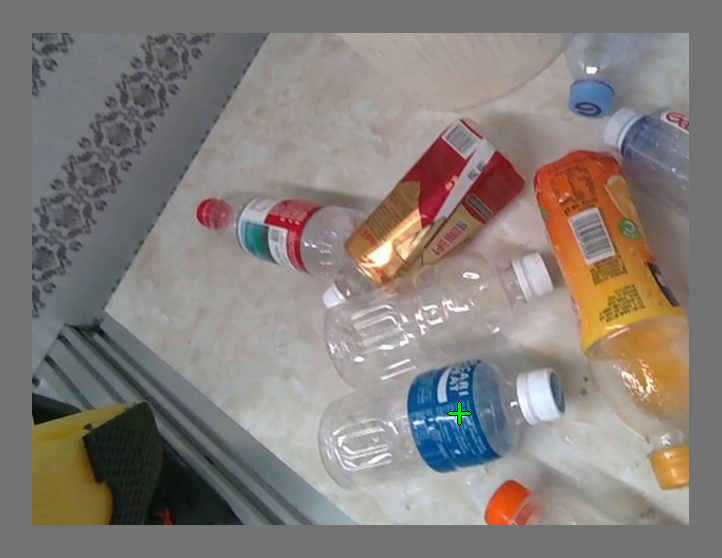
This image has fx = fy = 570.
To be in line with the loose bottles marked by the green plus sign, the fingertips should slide 1.7 centimetres right.
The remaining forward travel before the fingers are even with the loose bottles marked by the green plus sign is 18.1 centimetres.
